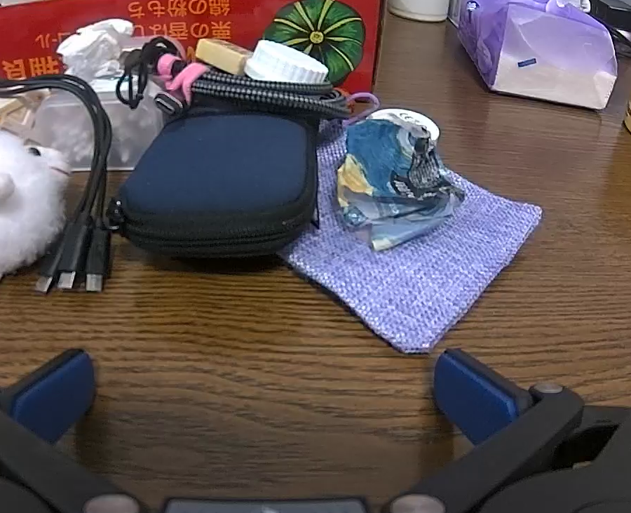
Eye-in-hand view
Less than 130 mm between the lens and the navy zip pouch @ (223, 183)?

Nope.

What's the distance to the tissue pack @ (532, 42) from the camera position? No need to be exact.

The depth at the tissue pack @ (532, 42) is 310 mm.

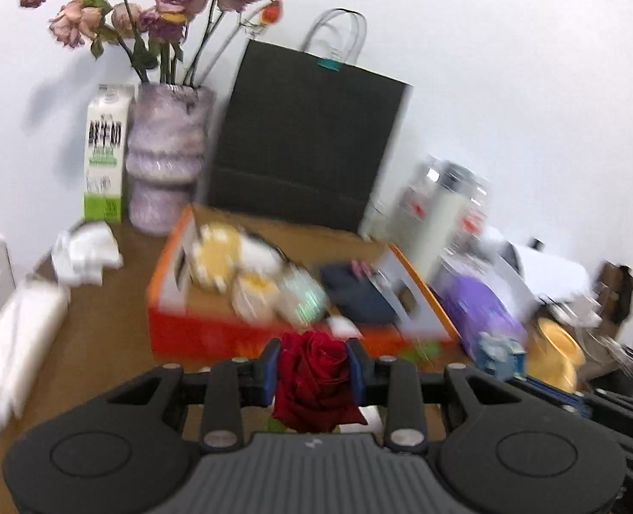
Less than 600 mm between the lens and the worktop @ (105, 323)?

Yep.

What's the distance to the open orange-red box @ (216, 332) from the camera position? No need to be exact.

The depth at the open orange-red box @ (216, 332) is 264 mm.

